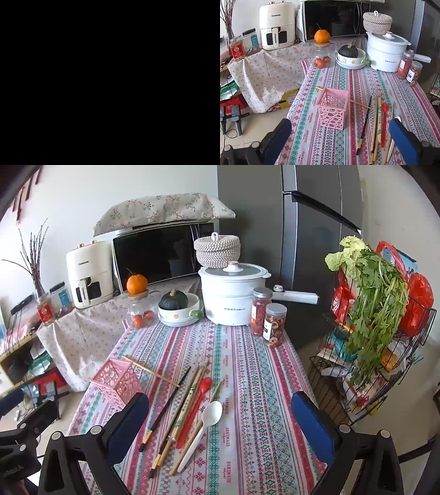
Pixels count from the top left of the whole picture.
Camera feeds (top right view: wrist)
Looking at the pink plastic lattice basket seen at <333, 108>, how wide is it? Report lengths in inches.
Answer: A grasp on the pink plastic lattice basket seen at <333, 108> requires a jaw opening of about 3.0 in.
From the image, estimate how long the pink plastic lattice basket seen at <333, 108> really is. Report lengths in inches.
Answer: From one end to the other, the pink plastic lattice basket seen at <333, 108> is roughly 4.7 in.
